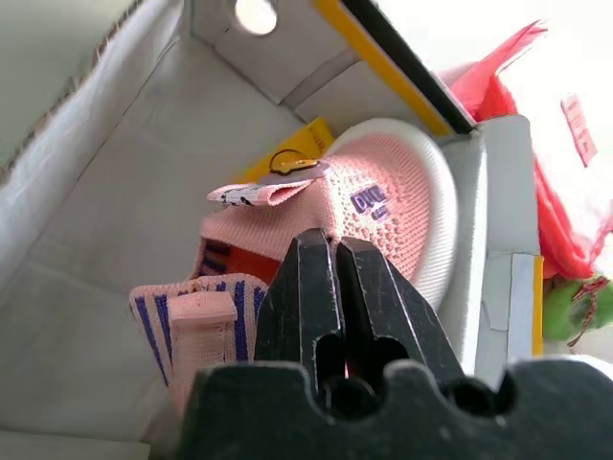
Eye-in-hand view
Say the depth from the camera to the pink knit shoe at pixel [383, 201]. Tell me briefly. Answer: Depth: 13 centimetres.
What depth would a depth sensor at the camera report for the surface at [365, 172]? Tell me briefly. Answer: Roughly 13 centimetres.
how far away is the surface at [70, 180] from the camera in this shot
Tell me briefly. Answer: 14 centimetres.
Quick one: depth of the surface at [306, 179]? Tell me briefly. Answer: Its depth is about 12 centimetres.
